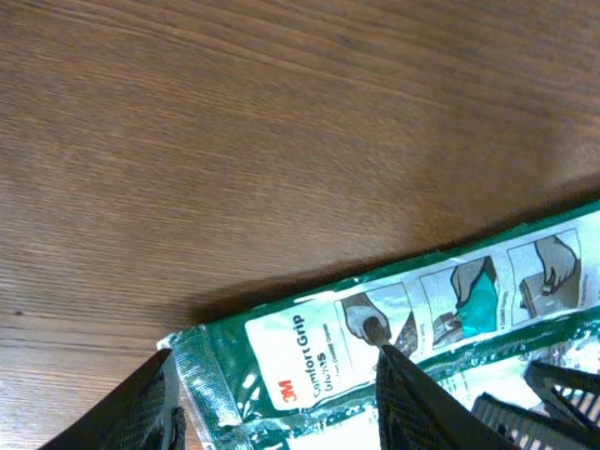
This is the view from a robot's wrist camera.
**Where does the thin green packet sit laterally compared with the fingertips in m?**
right 0.156

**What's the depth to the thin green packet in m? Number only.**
0.227

